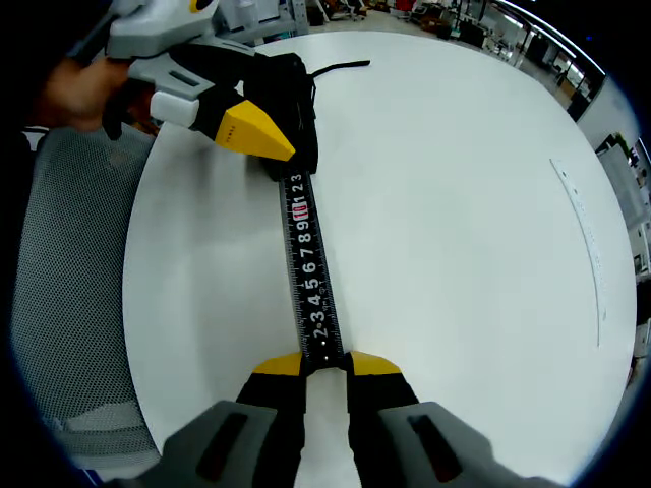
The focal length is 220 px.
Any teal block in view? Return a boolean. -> false
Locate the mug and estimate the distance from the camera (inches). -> I can't spot any mug.
